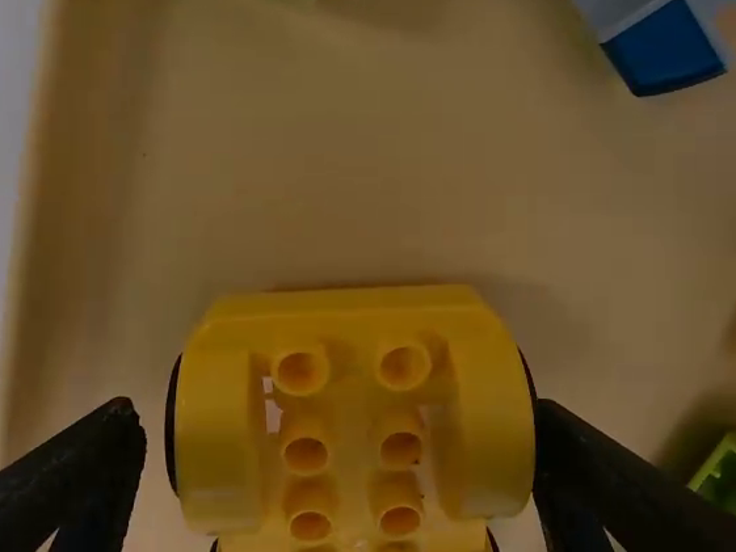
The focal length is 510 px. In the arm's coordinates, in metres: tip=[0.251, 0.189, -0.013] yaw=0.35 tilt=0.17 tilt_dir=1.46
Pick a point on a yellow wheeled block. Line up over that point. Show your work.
Yellow wheeled block: at (350, 413)
Where the gripper would land: (331, 427)
Gap right in the picture ≈ 0.003 m
Gap up in the picture ≈ 0.006 m
Picture right, in the arm's axes = (cos(yaw), sin(yaw)) = (cos(0.35), sin(0.35)) = (0.939, 0.343)
Picture up, in the arm's axes = (-sin(yaw), cos(yaw)) = (-0.343, 0.939)
Move = gap right × picture right + gap up × picture up = 0.003 × (0.939, 0.343) + 0.006 × (-0.343, 0.939) = (0.001, 0.007) m
New position = tip + move = (0.251, 0.189) + (0.001, 0.007) = (0.252, 0.196) m
Distance to move = √(0.001² + 0.007²) = 0.007 m
Lined up before the move (within 0.02 m)? 0.007 < 0.02, so yes
